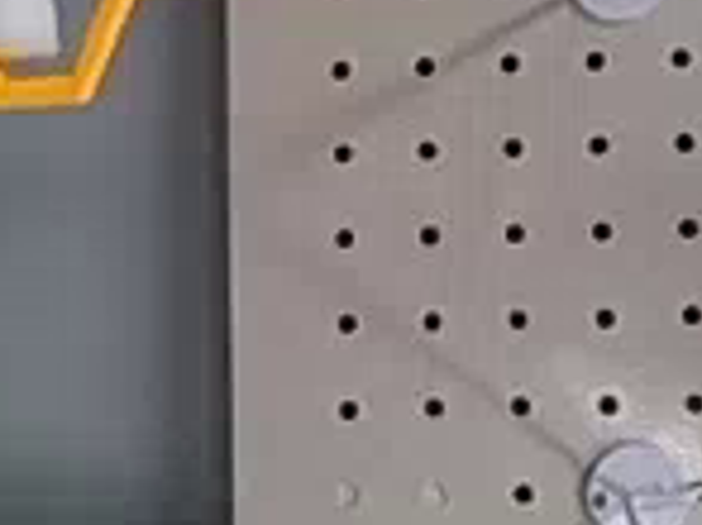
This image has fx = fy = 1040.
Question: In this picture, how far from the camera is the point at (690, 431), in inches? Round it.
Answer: 14

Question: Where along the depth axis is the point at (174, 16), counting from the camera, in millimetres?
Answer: 391

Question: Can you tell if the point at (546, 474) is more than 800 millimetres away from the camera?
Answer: No.

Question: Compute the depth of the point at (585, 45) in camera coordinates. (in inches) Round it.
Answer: 14

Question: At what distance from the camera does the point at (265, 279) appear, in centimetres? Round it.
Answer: 36

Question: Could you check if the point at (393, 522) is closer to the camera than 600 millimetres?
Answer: Yes.

